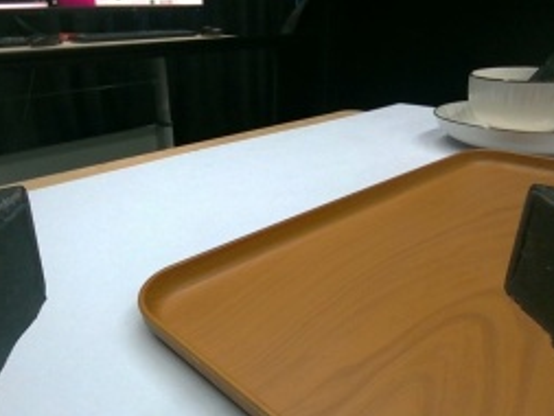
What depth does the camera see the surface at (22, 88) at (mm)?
Maybe 1603 millimeters.

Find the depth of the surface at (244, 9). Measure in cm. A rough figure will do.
It's roughly 189 centimeters from the lens.

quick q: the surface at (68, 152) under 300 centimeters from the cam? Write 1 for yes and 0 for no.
1

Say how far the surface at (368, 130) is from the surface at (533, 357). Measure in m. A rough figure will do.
Close to 0.44 meters.

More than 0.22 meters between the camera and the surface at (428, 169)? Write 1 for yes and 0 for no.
1

